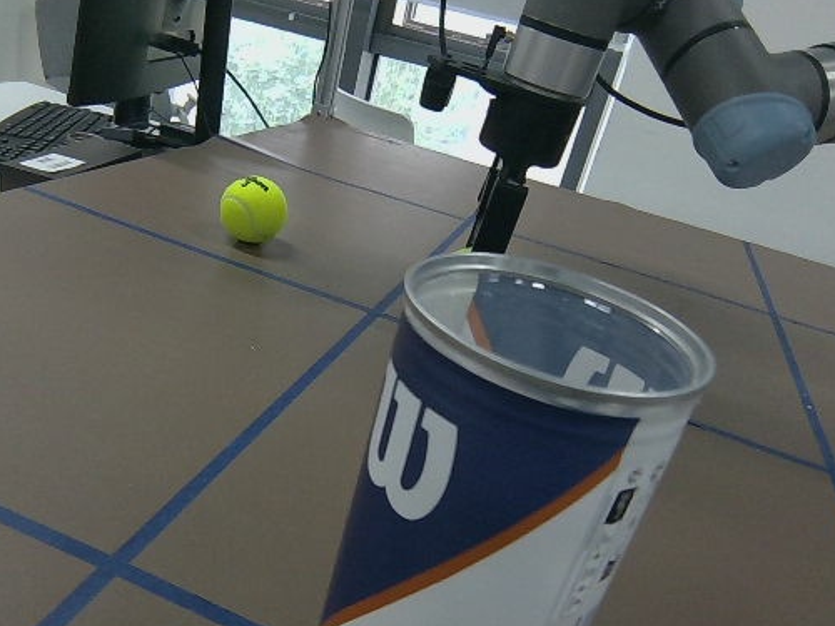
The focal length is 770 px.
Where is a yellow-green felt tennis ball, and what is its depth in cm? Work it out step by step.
Location: (251, 204)
Edges: (221, 209), (286, 209)
Span in the image = 286 − 221 = 65 px
Actual span ≈ 6.5 cm
Distance from the camera = focal length × actual span ÷ span in the image = 770 × 6.5 ÷ 65 = 77.0 cm
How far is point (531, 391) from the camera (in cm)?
16.1
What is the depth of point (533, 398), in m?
0.162
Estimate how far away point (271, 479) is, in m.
0.457
